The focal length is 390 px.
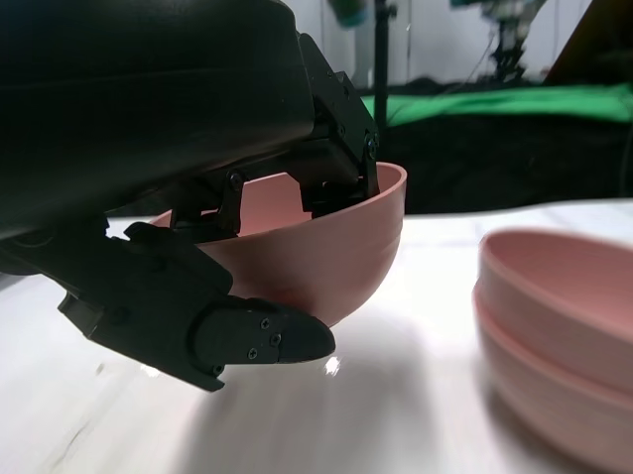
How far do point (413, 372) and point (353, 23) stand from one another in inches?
68.60

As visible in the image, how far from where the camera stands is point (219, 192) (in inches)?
5.55

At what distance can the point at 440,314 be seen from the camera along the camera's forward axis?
278 mm

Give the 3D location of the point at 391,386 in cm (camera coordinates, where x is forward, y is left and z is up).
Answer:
(21.6, -4.1, -8.3)

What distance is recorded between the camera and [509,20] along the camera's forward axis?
3.807ft

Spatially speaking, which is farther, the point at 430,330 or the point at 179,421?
the point at 430,330

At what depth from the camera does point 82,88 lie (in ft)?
0.180

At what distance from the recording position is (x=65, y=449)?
0.190m

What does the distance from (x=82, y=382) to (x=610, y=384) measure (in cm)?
26.3

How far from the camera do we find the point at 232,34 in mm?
69

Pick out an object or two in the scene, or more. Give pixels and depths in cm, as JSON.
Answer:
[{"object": "held bowl", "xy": [326, 243], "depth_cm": 12.5}, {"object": "stacked bowls", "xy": [560, 320], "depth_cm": 13.2}]

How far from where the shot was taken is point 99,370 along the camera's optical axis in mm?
245

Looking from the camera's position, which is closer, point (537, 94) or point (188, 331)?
point (188, 331)

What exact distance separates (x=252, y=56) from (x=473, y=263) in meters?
0.326

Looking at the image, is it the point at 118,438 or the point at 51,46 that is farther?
the point at 118,438

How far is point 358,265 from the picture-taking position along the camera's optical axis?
0.448 feet

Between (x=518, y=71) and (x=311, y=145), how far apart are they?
4.585ft

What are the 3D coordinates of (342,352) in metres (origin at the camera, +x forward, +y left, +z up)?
(0.247, -0.017, -0.073)
